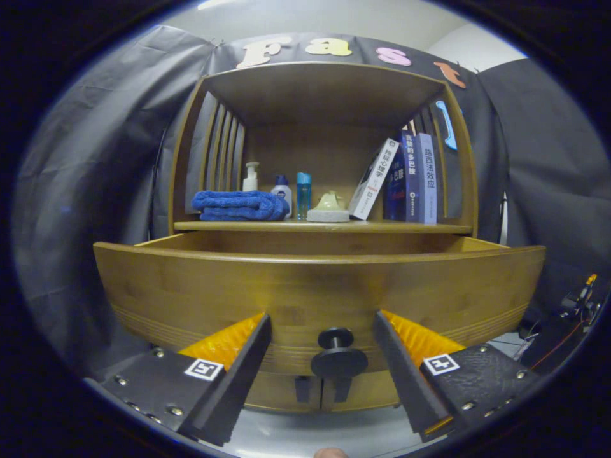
Report the point-to-point distance between the countertop seen at (323, 226) and the square black-and-white marker seen at (203, 369). Roughly is fine. Answer: around 27 cm
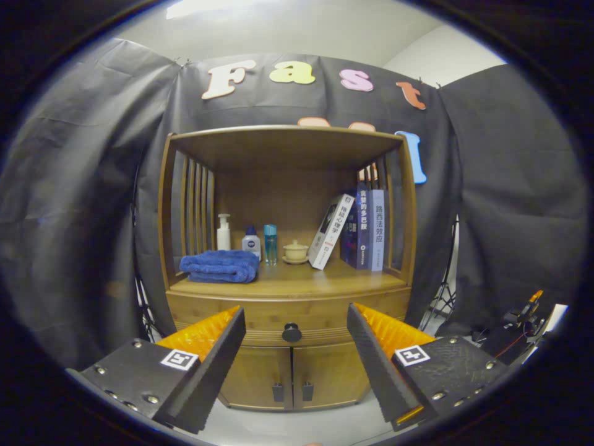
Report the point-to-point distance between the saucer seen at (296, 262) and the wooden cabinet seen at (162, 248). Roughly is fine. Answer: around 39 cm
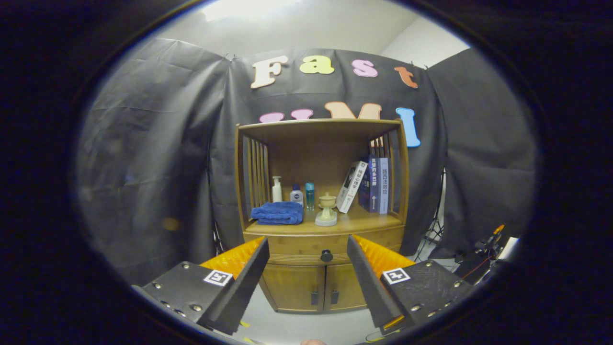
Report the point-to-point distance between the dark round knob seen at (326, 255) and the pale lidded jar seen at (326, 210). Roughly is fine. Answer: around 18 cm
